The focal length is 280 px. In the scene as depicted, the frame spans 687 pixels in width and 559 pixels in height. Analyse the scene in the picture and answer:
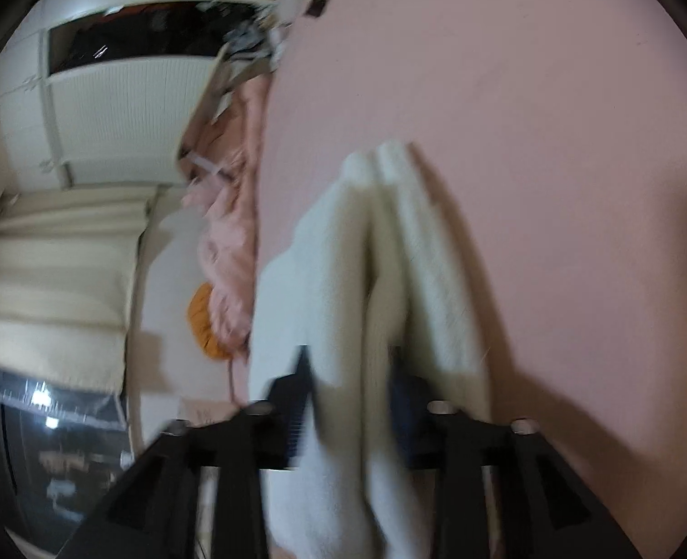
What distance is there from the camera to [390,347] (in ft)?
0.357

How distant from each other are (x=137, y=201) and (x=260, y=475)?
203.7 cm

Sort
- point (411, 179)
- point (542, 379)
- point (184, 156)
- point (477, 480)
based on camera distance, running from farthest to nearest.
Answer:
point (184, 156)
point (411, 179)
point (542, 379)
point (477, 480)

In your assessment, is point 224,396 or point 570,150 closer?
point 570,150

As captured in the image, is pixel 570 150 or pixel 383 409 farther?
pixel 383 409

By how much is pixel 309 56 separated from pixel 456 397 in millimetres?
455

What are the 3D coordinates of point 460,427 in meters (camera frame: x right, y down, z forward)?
(0.034, 0.042, 0.067)

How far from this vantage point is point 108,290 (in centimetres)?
120.5

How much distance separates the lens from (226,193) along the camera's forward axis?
0.939 m

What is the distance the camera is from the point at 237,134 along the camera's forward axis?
94.8cm

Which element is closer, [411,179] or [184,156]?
[411,179]

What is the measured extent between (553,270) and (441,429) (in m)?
0.060

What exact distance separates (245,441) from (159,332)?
158.1 centimetres

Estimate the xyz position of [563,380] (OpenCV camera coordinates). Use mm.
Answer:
(69, 31, 63)

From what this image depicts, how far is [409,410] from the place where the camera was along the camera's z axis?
76 millimetres

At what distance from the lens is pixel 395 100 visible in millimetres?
145

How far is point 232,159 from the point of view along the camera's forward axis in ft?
3.142

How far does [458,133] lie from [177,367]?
154.4cm

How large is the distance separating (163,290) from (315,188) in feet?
5.049

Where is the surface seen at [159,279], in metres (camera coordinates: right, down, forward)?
(-1.108, -0.003, 1.422)

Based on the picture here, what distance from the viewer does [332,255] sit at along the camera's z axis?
119 mm

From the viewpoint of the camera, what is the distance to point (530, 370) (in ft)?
0.249

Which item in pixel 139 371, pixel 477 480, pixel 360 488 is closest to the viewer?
pixel 477 480
